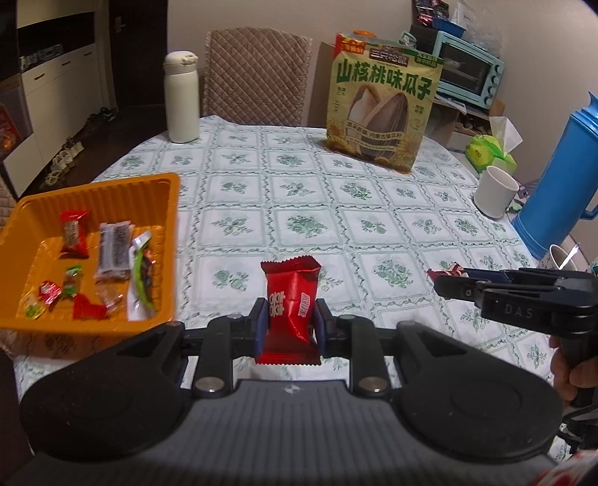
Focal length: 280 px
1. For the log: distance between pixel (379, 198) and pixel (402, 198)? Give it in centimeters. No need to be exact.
approximately 5 cm
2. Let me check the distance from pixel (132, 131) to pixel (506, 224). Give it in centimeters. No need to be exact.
approximately 269 cm
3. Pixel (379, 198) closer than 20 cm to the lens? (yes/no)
no
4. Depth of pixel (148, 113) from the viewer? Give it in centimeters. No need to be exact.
approximately 240 cm
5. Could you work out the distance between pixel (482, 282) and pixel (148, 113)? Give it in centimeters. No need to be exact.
approximately 305 cm
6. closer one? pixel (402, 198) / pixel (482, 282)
pixel (482, 282)
